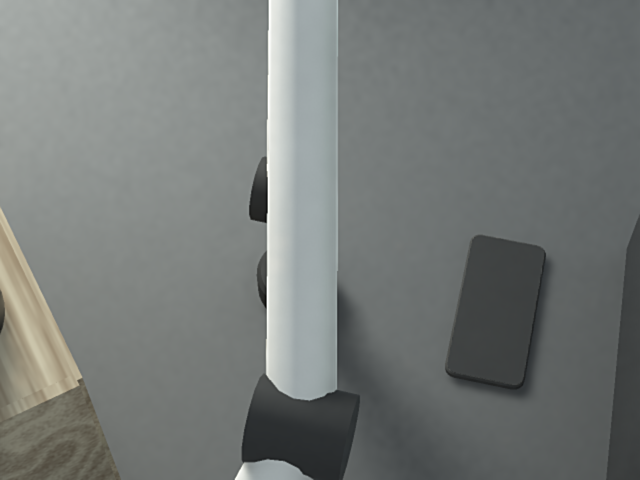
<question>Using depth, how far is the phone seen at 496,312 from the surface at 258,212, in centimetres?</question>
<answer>26 centimeters</answer>
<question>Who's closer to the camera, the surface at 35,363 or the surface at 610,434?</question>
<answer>The surface at 35,363</answer>
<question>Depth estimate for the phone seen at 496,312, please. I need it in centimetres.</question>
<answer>123 centimeters</answer>
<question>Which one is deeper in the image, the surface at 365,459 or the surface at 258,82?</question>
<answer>The surface at 258,82</answer>
